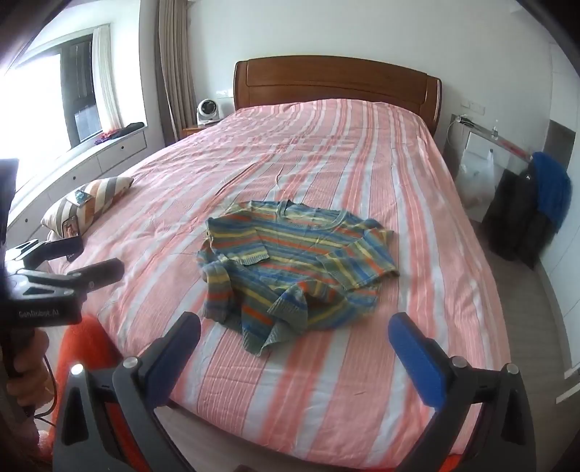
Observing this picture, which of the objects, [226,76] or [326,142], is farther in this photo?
[226,76]

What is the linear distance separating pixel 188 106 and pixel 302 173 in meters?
2.118

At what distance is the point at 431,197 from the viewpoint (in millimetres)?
471

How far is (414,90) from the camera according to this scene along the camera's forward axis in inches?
39.27

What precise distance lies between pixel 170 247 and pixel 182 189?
18.3 cm

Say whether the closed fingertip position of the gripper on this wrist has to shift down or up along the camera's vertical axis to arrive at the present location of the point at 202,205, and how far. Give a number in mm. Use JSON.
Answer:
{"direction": "up", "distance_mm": 128}

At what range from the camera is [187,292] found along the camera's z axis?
29.9 cm

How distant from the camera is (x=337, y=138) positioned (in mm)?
678

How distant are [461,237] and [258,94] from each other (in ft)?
4.792

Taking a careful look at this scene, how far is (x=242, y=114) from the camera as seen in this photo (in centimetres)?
80.6

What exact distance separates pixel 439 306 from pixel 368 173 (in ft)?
1.231

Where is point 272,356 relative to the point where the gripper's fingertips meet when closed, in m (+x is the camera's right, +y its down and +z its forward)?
(-0.023, 0.084, 0.104)

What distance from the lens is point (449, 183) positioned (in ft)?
1.799

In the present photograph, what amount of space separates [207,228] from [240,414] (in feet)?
0.946

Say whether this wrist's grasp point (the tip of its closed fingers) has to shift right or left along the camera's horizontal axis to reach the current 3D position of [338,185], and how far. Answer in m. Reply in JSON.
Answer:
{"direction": "right", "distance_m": 0.102}

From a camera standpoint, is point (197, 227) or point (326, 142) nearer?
point (197, 227)

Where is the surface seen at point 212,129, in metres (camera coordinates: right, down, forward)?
(-0.294, -0.439, 0.699)

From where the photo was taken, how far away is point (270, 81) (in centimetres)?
120.3

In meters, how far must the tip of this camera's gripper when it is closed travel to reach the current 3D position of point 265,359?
0.138

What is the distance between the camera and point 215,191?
45.8 cm

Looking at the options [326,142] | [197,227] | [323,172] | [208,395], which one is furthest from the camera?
[326,142]

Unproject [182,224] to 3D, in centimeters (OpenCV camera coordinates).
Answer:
(-21.0, -4.9, 39.3)

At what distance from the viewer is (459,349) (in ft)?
0.830

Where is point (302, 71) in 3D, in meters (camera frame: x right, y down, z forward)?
(0.068, -1.173, 1.129)

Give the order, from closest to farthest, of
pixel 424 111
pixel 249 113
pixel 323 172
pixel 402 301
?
1. pixel 402 301
2. pixel 323 172
3. pixel 249 113
4. pixel 424 111

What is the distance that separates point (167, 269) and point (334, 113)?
907 millimetres

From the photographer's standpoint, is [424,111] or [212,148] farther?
[424,111]
